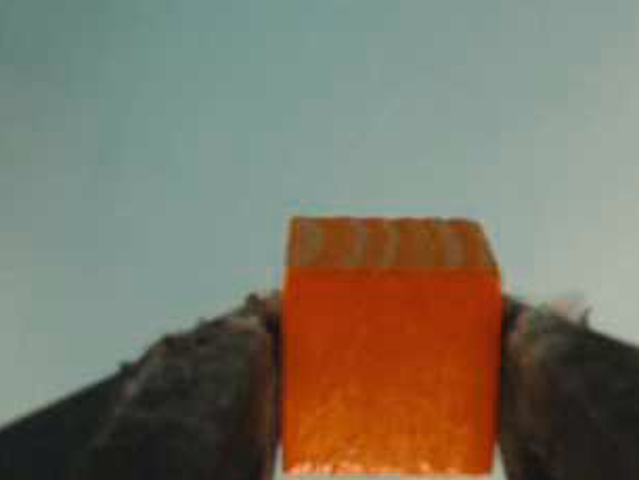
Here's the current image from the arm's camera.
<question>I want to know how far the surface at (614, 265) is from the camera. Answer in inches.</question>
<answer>Roughly 13.0 inches.</answer>
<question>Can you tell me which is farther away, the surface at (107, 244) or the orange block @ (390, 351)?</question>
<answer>The surface at (107, 244).</answer>
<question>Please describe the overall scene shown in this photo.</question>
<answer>An orange block with a striped, brownish top face is positioned between two dark, rough-textured gripper jaws. The background is a plain, blurry, grey-green surface with no other distinct objects.</answer>
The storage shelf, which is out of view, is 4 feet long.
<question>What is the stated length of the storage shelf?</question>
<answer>4 feet</answer>
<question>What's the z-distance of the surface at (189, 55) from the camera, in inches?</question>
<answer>Roughly 12.9 inches.</answer>
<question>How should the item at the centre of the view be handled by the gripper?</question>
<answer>Grip its opposite sides evenly.</answer>
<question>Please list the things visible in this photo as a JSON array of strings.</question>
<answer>["orange block", "left gripper jaw", "right gripper jaw", "plain grey-green background"]</answer>
